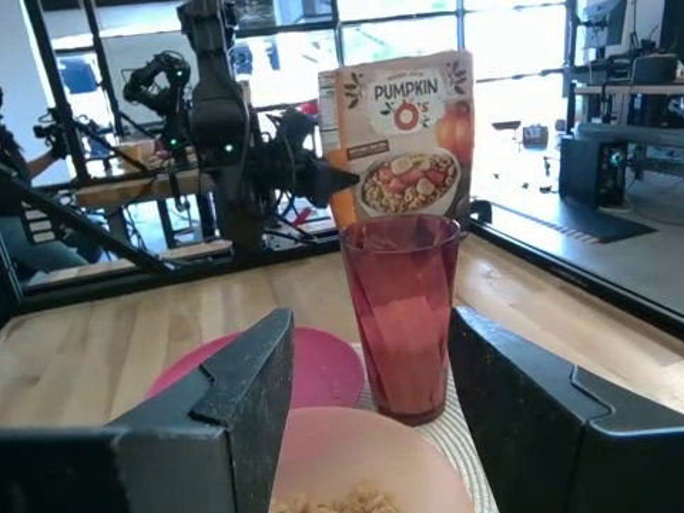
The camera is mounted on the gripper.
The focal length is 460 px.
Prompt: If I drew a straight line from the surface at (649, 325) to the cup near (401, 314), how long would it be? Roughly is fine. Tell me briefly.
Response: Looks like 309 millimetres.

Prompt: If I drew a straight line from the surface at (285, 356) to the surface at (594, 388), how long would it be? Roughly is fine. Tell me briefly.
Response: Looks like 54 millimetres.

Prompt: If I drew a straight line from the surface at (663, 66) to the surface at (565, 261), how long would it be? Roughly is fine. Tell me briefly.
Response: Looks like 3142 millimetres.

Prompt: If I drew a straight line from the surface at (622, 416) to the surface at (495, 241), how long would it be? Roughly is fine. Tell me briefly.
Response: Looks like 712 millimetres.

